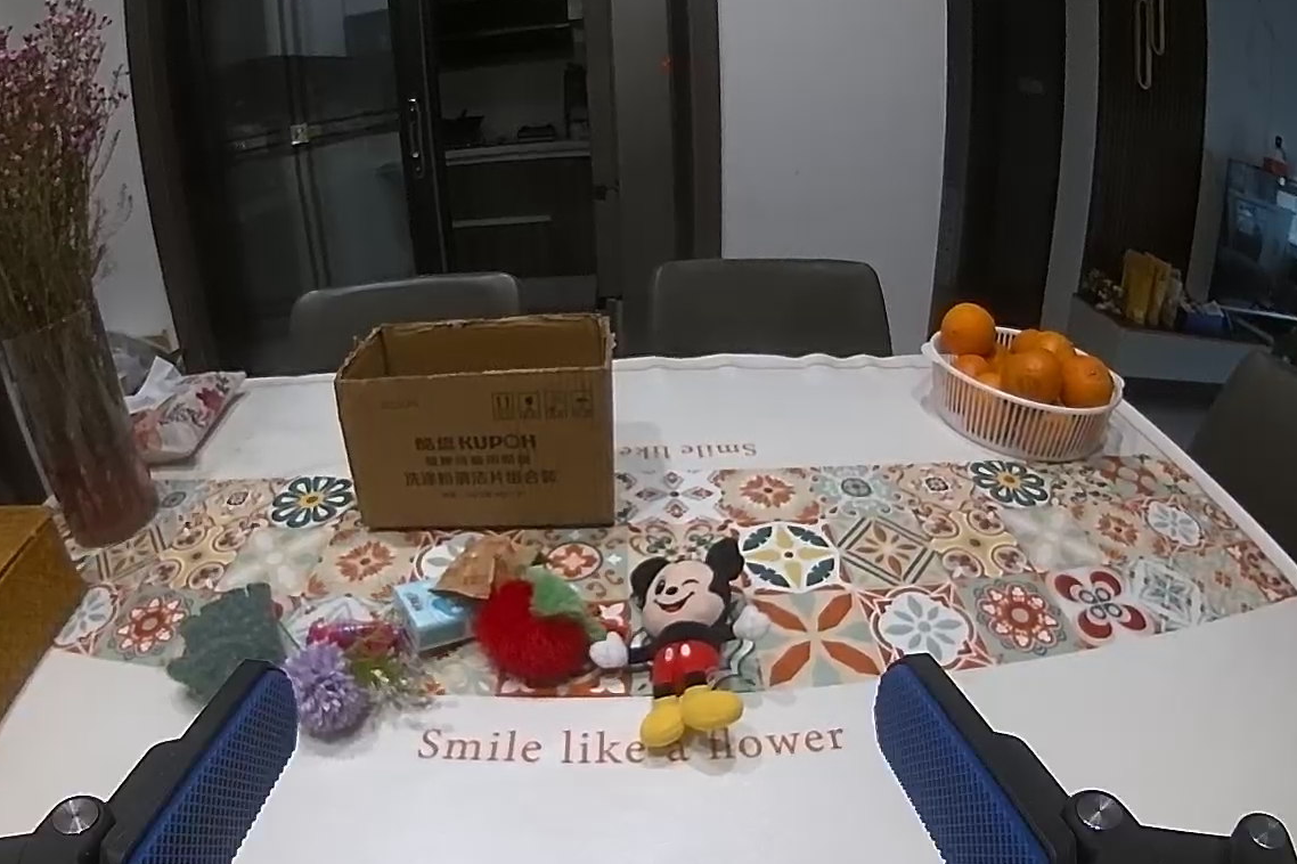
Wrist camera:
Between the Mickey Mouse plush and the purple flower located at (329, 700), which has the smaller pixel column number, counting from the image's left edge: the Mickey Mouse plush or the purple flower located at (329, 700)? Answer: The purple flower
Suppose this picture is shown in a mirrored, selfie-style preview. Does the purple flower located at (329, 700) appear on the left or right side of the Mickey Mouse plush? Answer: Right
